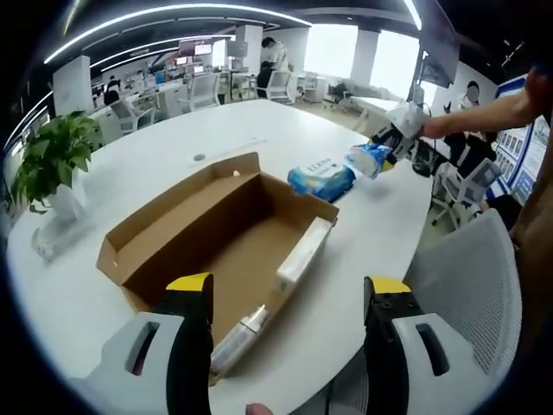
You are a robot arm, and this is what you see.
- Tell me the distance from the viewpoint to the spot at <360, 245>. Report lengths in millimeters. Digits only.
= 327
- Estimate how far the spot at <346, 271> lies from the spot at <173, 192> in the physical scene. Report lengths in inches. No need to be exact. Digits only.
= 14
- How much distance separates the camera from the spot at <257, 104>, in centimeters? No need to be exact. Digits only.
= 103
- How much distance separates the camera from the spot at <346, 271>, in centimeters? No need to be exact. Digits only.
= 29
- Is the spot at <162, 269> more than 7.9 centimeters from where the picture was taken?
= yes
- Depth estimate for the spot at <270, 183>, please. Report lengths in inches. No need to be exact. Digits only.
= 12
